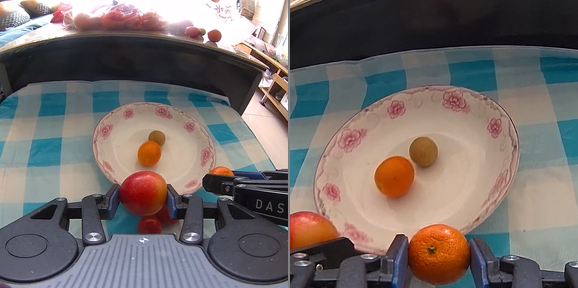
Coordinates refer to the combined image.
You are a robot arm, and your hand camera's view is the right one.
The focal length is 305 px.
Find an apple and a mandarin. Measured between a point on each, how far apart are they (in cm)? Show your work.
Apple: at (306, 230), depth ≈ 16.9 cm
Mandarin: at (439, 253), depth ≈ 13.1 cm
Gap across the image ≈ 7.9 cm
Depth gap = 16.9 − 13.1 = 3.8 cm
Straight-line distance = √(gap across the image² + depth gap²) = √(7.9² + 3.8²) = 8.8 cm
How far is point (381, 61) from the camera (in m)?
0.36
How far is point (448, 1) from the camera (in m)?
0.29
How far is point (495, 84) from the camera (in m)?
0.33
